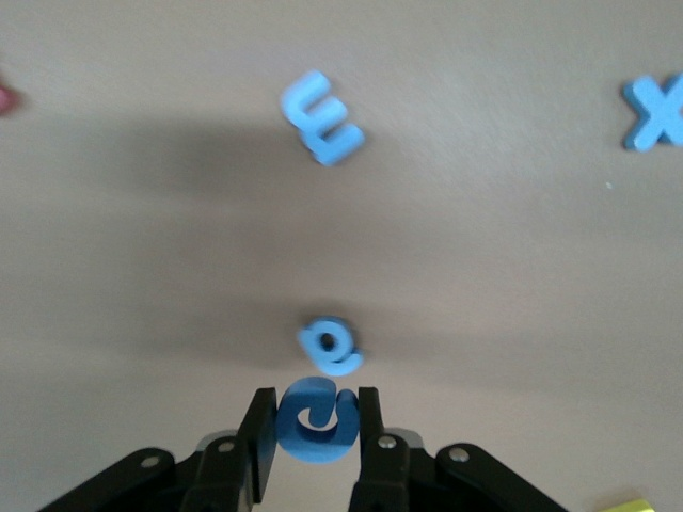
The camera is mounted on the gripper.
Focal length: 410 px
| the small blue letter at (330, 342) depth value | 22.1cm |
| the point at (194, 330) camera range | 22.0cm |
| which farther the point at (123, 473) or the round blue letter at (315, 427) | the round blue letter at (315, 427) |
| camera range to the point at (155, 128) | 19.3cm |
